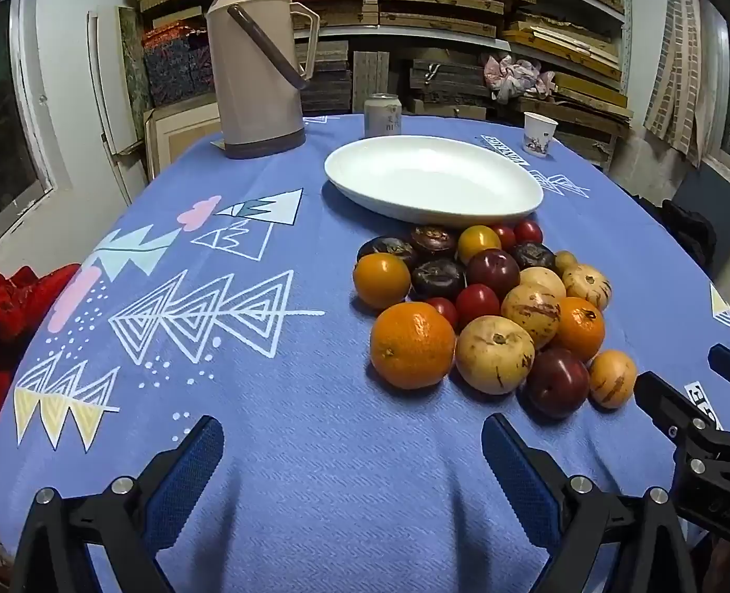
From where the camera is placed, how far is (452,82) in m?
1.220

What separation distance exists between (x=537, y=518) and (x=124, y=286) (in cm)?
35.2

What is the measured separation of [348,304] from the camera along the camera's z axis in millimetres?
231

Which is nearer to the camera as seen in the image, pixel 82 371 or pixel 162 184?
pixel 82 371

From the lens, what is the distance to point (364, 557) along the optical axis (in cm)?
10.9

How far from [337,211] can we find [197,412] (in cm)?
24.5

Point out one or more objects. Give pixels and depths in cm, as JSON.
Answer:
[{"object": "white plate", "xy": [431, 180], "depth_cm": 38.4}]

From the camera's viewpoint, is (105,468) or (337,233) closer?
(105,468)

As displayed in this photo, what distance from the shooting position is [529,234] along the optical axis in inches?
10.70

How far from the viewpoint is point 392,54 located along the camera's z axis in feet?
3.925

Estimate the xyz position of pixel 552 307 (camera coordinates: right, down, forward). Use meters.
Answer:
(0.115, 0.004, 0.173)

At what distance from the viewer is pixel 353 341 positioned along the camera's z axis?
0.206m

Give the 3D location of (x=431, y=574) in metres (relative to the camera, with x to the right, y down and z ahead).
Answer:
(0.031, 0.123, 0.101)

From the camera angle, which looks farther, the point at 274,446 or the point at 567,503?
the point at 274,446

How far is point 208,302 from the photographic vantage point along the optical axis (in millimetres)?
235

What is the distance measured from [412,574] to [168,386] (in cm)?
18.1

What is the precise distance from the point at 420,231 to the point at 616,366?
0.614ft

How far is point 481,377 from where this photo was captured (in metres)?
0.161
